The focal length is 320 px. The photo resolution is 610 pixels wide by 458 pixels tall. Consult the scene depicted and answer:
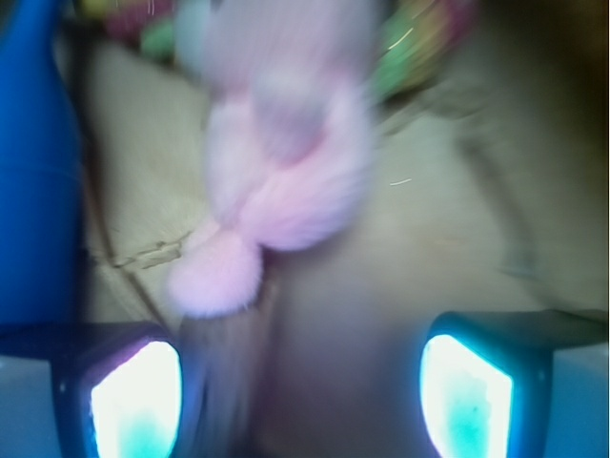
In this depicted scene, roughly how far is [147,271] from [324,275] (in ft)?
0.164

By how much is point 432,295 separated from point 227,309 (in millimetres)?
60

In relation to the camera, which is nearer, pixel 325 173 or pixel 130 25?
pixel 325 173

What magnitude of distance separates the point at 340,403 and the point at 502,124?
99 millimetres

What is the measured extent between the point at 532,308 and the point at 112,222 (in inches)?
5.04

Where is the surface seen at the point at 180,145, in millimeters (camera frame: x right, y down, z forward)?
(-32, -26, 92)

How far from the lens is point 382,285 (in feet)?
0.298

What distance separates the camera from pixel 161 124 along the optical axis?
0.093 meters

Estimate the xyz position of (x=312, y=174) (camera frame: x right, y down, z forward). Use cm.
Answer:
(0.4, -1.1, 6.0)

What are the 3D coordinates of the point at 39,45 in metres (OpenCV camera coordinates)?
(-0.061, -0.046, 0.069)

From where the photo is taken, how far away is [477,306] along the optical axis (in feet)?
0.298

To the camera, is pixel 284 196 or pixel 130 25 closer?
pixel 284 196

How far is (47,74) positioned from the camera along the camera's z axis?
69mm

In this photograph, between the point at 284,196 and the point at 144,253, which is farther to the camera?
the point at 144,253

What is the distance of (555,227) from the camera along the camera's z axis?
9.3 cm

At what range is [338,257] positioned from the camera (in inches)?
3.59

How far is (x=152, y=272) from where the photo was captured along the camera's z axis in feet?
0.286

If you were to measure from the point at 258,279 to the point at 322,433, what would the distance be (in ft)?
0.172

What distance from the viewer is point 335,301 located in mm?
90

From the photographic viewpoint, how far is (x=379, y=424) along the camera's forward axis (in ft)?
0.286
